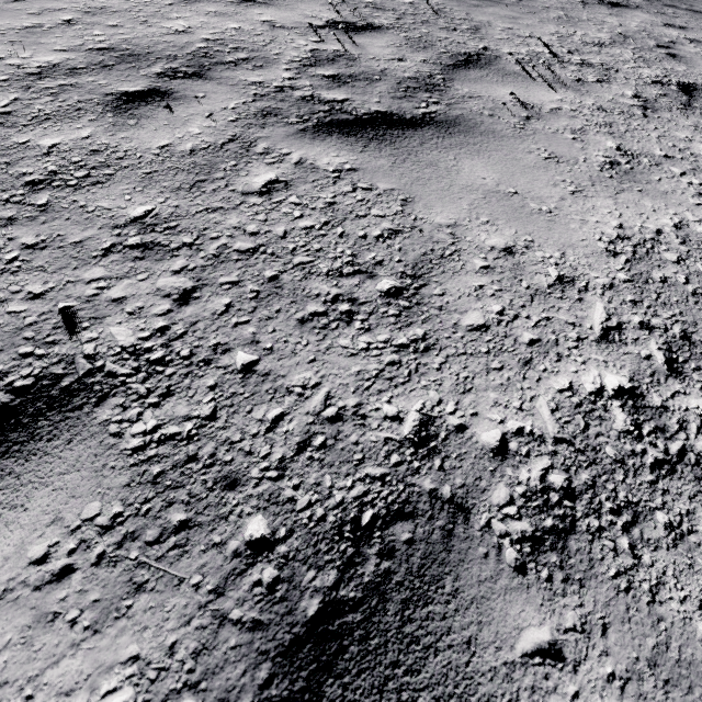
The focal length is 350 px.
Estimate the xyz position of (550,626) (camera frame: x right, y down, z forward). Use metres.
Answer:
(0.48, 0.66, 0.84)

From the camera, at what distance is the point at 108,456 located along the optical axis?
95 cm

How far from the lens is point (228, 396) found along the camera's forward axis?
3.54 feet

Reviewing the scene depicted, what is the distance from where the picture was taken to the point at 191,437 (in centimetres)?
100

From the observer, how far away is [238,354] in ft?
3.81

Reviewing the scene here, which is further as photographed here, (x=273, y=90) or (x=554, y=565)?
(x=273, y=90)

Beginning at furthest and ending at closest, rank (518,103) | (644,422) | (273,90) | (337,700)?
1. (518,103)
2. (273,90)
3. (644,422)
4. (337,700)

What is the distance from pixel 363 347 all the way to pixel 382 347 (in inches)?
2.6

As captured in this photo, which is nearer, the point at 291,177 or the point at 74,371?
the point at 74,371

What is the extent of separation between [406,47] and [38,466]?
396cm

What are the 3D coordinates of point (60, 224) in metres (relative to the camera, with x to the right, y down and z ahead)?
(-1.16, -0.51, 1.41)

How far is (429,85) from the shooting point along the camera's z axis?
2.68 meters

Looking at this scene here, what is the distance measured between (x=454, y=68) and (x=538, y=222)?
213cm

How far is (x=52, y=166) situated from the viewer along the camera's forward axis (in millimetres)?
1602

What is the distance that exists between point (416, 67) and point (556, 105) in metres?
1.15

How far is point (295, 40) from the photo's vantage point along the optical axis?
2877 millimetres

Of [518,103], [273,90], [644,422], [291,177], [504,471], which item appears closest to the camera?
[504,471]

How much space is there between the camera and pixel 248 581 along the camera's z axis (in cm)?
83

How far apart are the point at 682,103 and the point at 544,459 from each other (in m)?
4.00

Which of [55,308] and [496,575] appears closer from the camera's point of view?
[496,575]

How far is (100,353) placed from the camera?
1113 millimetres

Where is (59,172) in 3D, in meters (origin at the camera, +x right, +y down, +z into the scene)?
(-1.31, -0.80, 1.58)

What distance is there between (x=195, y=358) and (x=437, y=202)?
53.3 inches
